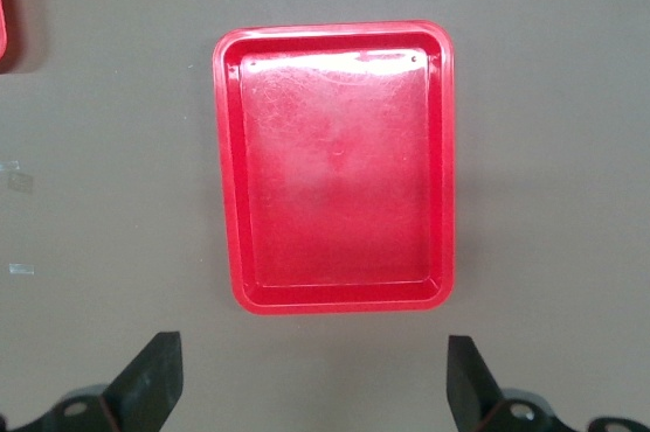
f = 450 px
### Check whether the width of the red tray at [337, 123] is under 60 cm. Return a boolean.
true

